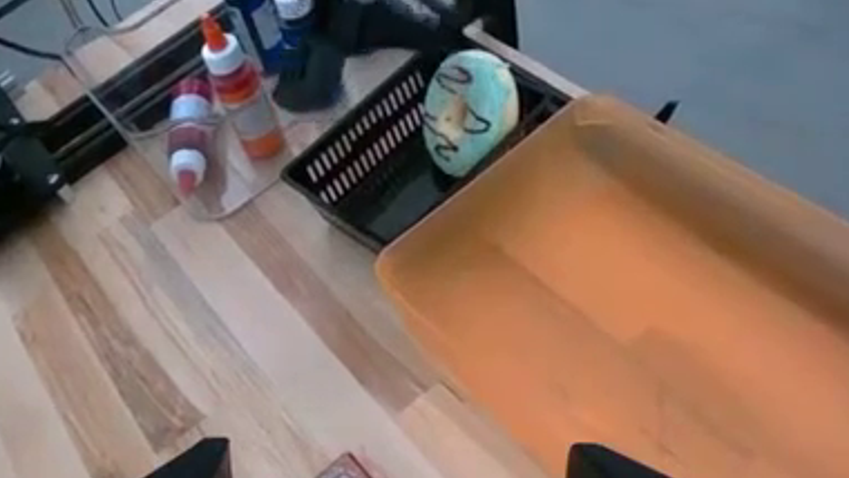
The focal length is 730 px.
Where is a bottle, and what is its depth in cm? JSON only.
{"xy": [235, 77], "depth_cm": 52.5}
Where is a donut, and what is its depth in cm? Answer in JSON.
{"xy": [470, 106], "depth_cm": 47.4}
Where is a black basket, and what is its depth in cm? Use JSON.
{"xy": [365, 175], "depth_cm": 53.7}
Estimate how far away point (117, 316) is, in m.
0.547
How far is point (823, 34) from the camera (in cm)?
162.2
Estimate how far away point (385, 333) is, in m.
0.476
